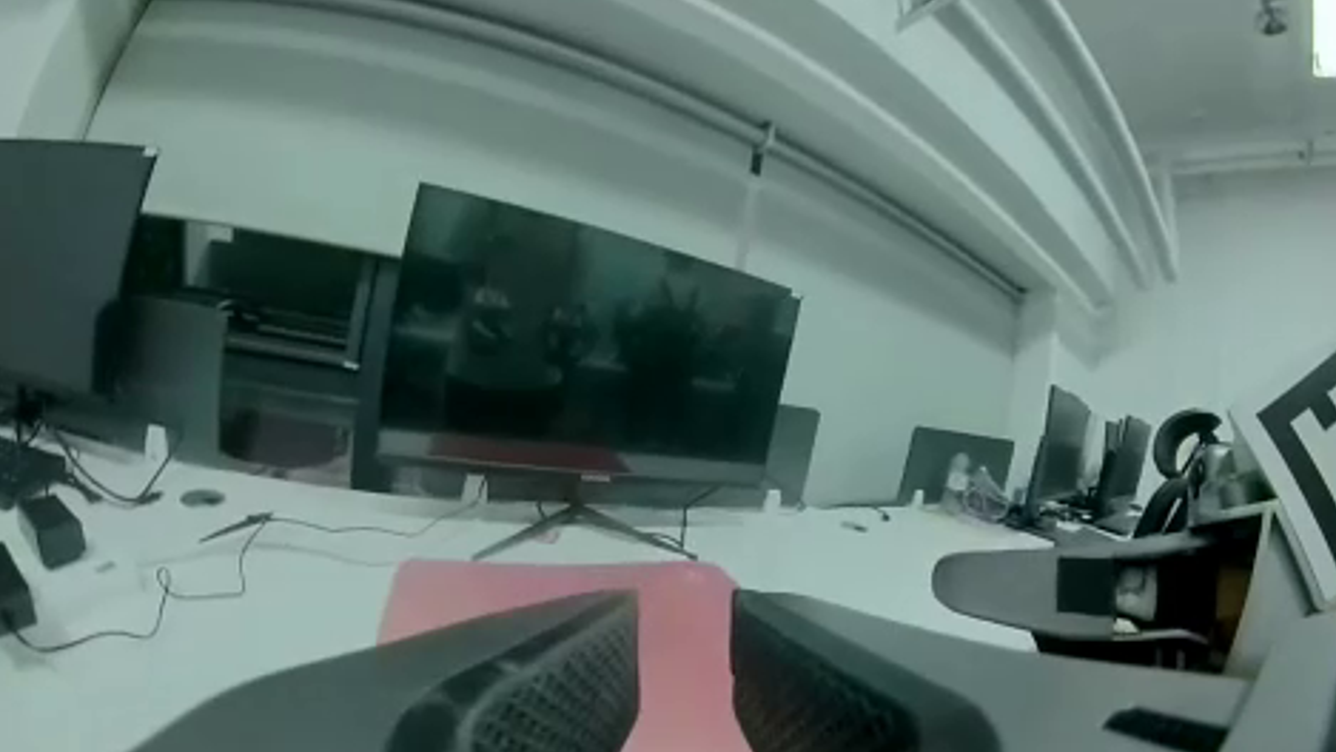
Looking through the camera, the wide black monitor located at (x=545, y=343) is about fifty-eight centimetres away.
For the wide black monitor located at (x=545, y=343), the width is thirty-six centimetres.
